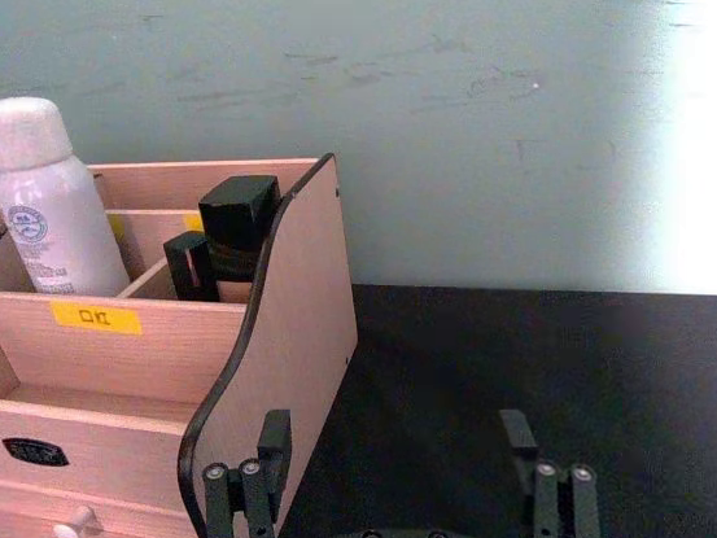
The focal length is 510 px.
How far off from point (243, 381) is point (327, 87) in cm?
25.0

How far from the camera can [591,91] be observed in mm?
336

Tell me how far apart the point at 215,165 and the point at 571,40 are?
0.242 metres

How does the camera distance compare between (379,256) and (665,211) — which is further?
(379,256)

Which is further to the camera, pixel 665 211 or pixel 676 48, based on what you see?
pixel 665 211

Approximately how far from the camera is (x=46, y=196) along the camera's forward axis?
241 mm

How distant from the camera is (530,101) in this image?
0.348m

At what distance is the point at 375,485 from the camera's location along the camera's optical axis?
260 mm

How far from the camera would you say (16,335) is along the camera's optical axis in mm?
272

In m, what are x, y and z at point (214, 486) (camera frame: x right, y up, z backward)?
(-0.037, -0.056, -0.131)

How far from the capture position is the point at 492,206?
0.391 metres

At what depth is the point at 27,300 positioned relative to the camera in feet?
0.837

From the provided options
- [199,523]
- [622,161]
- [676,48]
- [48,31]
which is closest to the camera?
[199,523]

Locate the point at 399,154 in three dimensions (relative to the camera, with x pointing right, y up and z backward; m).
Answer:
(0.032, 0.087, -0.388)

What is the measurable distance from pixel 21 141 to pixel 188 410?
149 millimetres

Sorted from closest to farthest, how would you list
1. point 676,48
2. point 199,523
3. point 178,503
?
1. point 199,523
2. point 178,503
3. point 676,48

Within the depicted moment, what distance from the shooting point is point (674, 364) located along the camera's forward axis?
308 mm

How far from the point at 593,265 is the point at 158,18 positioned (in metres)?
0.381

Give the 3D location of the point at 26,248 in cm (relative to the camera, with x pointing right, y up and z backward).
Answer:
(-16.2, 1.0, -25.1)

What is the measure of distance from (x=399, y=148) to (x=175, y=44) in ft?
0.617

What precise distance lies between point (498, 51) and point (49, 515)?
0.372m

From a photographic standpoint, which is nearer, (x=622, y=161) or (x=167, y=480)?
(x=167, y=480)

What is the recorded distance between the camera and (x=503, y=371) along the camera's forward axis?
12.64 inches
